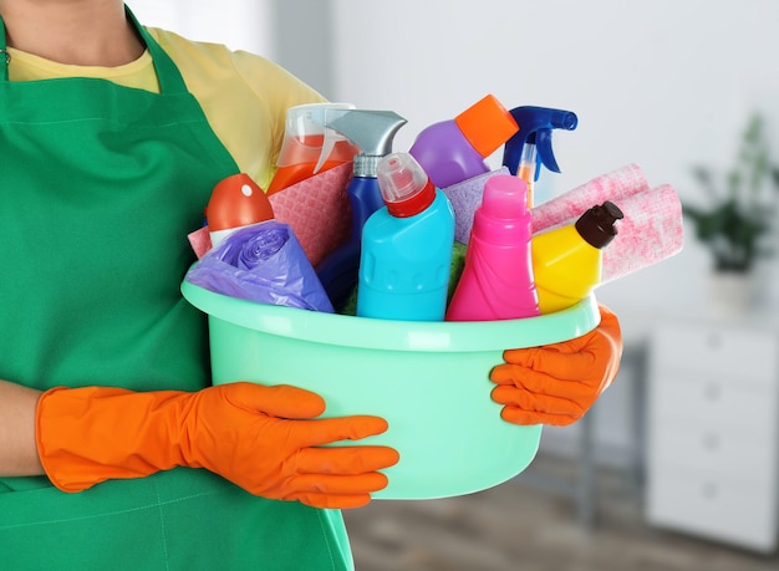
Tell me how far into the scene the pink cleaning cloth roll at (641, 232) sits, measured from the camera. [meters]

1.191 m

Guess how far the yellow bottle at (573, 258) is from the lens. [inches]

43.7 in

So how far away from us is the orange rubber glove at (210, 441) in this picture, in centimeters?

115.2 cm

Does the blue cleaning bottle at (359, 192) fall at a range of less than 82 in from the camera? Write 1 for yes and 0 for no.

1

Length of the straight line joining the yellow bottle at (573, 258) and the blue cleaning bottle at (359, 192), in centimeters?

20.2 cm

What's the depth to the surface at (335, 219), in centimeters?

122.9 cm

